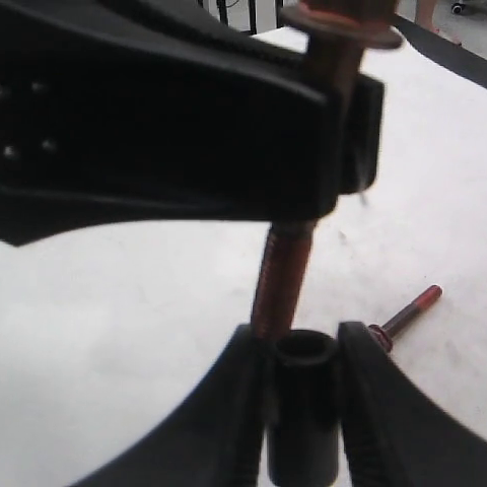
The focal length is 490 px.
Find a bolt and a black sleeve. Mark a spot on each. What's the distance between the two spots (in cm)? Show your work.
Bolt: pixel (283, 274), depth ≈ 10.1 cm
Black sleeve: pixel (302, 411), depth ≈ 10.5 cm
Gap across the image ≈ 3.0 cm
Depth gap = 10.5 - 10.1 = 0.4 cm
Distance = sqrt(gap across the image^2 + depth gap^2) = sqrt(3.0^2 + 0.4^2) = 3.0 cm
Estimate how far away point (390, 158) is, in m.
0.491
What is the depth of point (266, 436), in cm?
11.1
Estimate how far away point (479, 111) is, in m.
0.558
